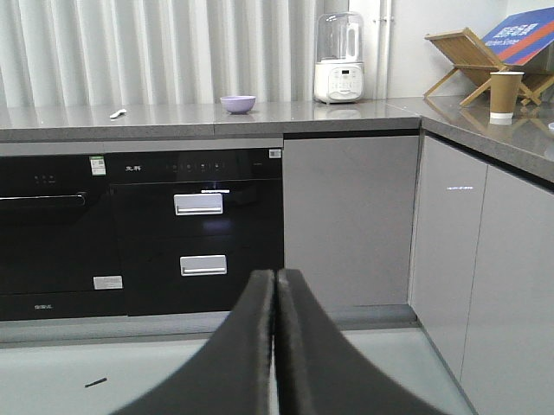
- How far does the point at (380, 150) lie from the point of view of this shot? Reply in plain English.
- Roughly 1.44 meters.
- Camera distance of the point at (42, 346)? Reply in plain English.
- The depth is 1.64 meters.
- Depth estimate for the point at (19, 365), please. Reply in plain English.
- About 1.54 meters from the camera.
